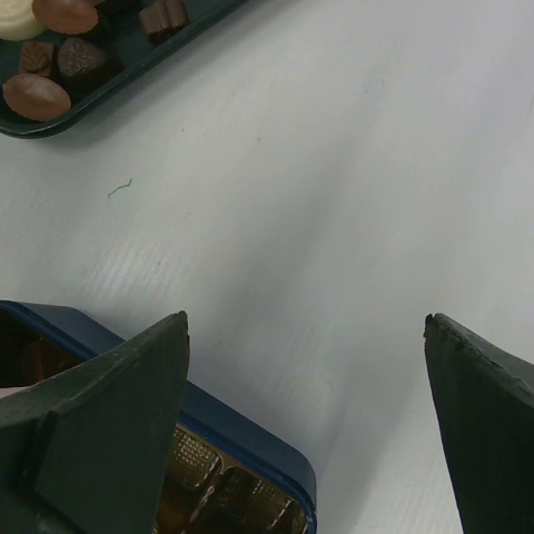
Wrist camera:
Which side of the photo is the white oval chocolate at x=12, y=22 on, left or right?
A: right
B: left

B

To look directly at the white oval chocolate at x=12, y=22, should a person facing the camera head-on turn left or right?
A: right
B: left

A

